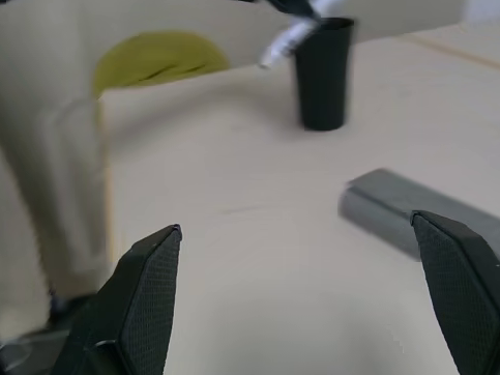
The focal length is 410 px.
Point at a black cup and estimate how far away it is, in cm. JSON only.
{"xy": [320, 57], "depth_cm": 44.8}
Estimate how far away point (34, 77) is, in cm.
103.0
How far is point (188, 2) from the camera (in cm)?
107.3
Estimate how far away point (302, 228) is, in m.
0.351
